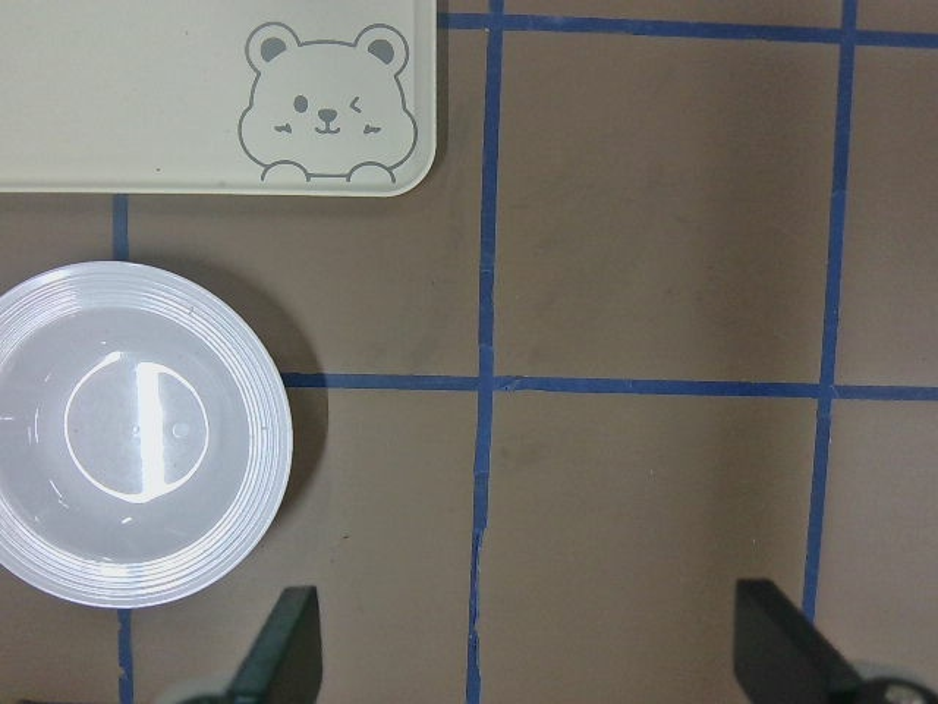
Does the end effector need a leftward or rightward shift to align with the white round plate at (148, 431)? left
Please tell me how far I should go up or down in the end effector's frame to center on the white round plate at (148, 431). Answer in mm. 29 millimeters down
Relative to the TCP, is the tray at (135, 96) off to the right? no
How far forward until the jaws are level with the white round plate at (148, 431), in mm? 298 millimeters
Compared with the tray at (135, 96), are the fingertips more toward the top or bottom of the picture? bottom
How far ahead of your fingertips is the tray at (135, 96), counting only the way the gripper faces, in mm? 302 millimeters
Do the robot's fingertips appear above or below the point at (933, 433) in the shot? below
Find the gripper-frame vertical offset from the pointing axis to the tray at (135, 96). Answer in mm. 191 millimeters up
